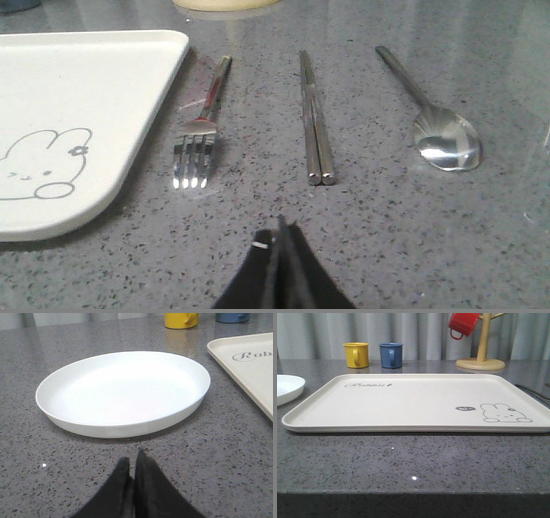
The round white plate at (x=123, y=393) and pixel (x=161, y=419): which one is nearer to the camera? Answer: pixel (x=161, y=419)
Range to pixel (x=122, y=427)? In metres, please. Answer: around 0.226 meters
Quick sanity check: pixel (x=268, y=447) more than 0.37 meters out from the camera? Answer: no
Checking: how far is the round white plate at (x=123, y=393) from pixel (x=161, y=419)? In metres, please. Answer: around 0.100 meters
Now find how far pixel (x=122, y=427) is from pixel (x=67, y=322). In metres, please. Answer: around 0.525 meters
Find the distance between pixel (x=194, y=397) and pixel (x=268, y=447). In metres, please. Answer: around 0.092 meters
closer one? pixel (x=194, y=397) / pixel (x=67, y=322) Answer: pixel (x=194, y=397)
